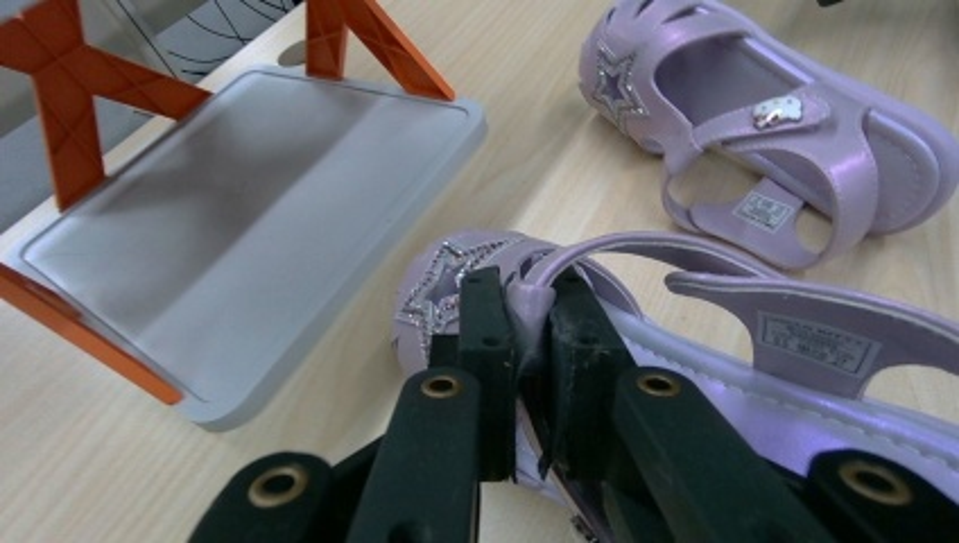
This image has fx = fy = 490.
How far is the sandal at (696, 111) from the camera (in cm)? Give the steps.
Real span ≈ 16.7 cm
Edge pixels: (581, 49), (909, 228)
Span in the image = √((909 - 581)² + (228 - 49)²) = 374 px
Distance = focal length · real span / span in the image = 490 · 16.7 / 374 = 21.9 cm
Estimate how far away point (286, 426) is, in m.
0.214
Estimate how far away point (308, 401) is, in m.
0.219
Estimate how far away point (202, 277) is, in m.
0.273
